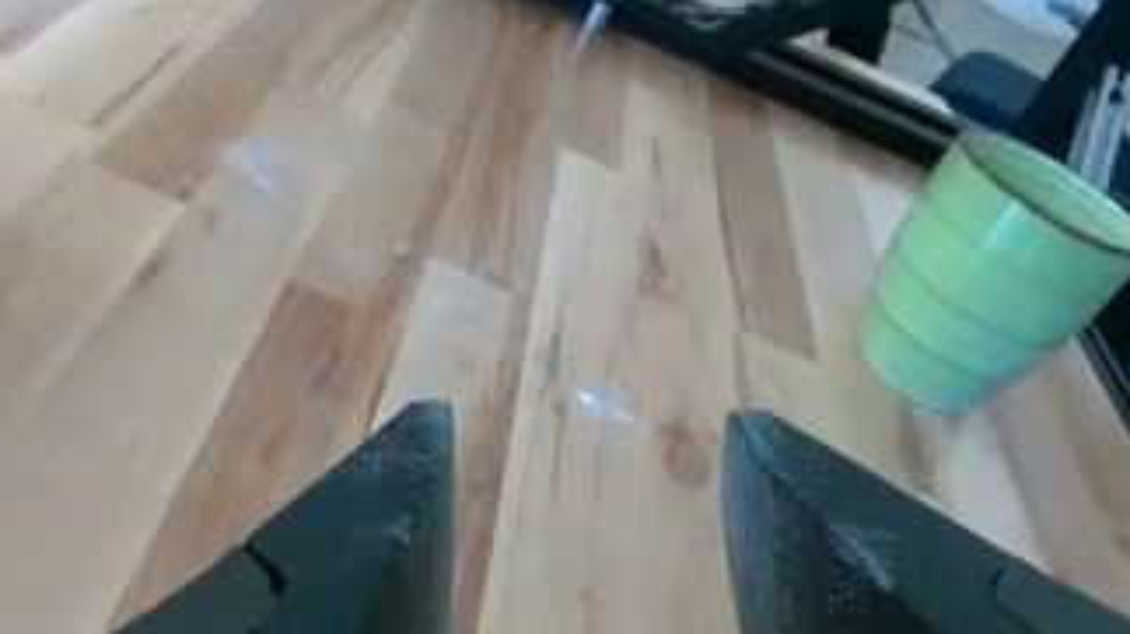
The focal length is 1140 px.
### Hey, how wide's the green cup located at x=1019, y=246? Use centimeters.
8.2 centimeters

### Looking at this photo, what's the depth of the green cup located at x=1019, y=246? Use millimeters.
451 millimeters

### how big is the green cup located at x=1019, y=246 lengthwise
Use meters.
0.129 meters

